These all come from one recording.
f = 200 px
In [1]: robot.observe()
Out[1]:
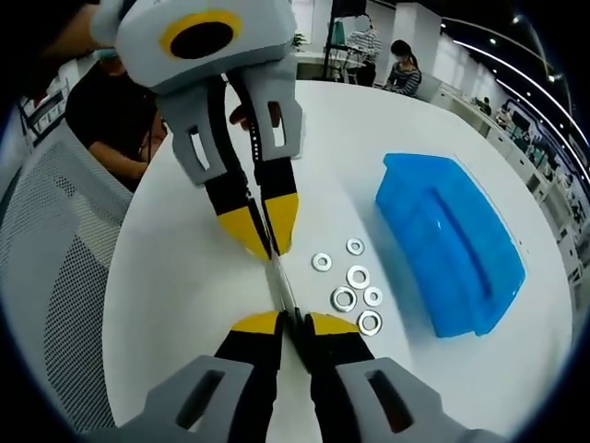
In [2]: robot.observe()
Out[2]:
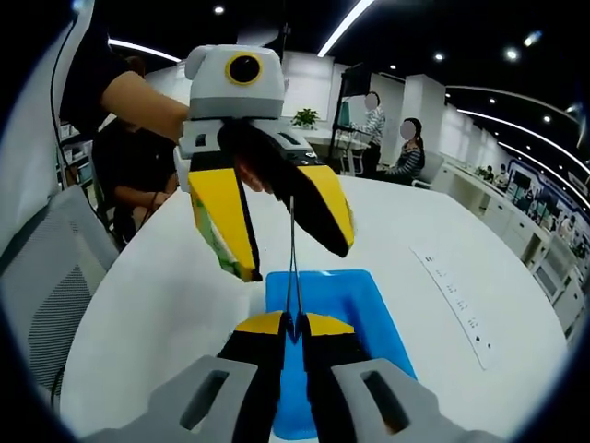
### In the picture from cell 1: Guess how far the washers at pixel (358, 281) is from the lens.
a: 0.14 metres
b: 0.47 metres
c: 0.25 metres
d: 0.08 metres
a

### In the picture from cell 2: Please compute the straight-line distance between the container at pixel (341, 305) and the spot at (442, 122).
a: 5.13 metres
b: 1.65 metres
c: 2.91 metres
a

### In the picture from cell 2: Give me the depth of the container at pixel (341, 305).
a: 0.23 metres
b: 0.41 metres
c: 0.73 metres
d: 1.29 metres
a

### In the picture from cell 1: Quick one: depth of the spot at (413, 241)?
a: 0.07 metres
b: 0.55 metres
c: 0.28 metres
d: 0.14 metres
d

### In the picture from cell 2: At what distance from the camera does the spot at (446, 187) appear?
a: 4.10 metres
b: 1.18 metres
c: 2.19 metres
c

